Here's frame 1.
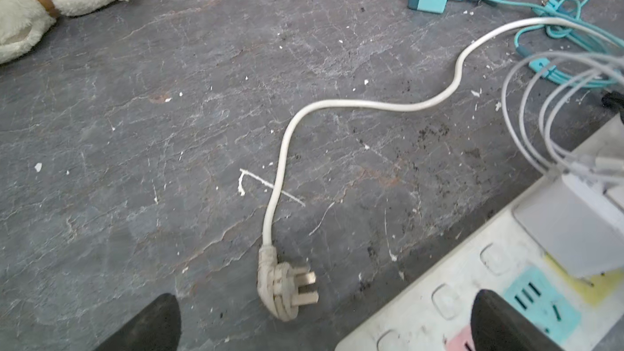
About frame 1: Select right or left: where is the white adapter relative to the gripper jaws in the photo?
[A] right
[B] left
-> A
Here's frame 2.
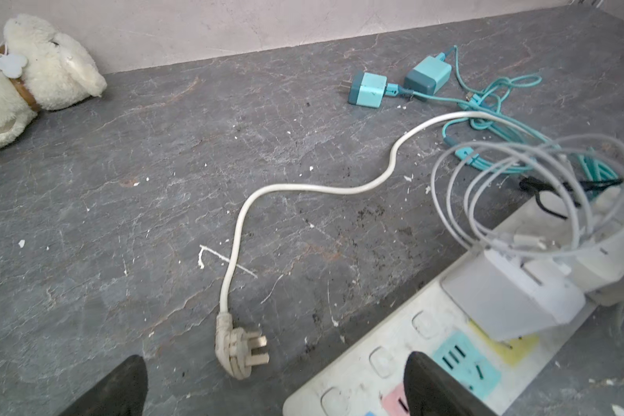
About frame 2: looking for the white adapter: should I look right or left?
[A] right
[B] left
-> A
